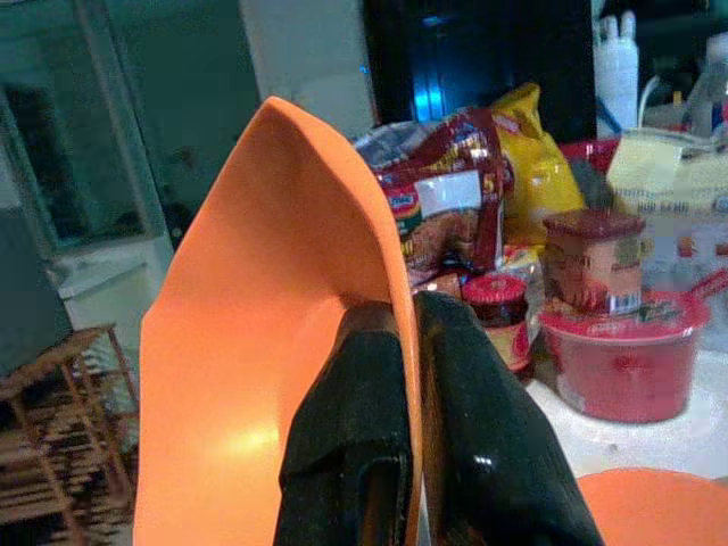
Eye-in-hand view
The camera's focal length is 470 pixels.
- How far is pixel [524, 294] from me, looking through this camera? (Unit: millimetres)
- The estimated depth of pixel [524, 294] from the camera is 455 mm.
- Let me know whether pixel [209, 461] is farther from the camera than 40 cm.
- No
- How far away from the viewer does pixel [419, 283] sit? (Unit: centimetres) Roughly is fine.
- Seen from the camera, pixel [419, 283] lies at a depth of 48 cm.
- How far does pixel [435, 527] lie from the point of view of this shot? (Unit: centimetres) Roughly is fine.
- The range from the camera to pixel [435, 527] is 6 cm.
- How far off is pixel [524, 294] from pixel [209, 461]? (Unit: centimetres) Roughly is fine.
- The direct distance between pixel [209, 461] and pixel [524, 294] works out to 36 cm.
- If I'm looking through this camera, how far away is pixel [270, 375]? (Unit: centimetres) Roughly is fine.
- Pixel [270, 375] sits 17 cm from the camera.
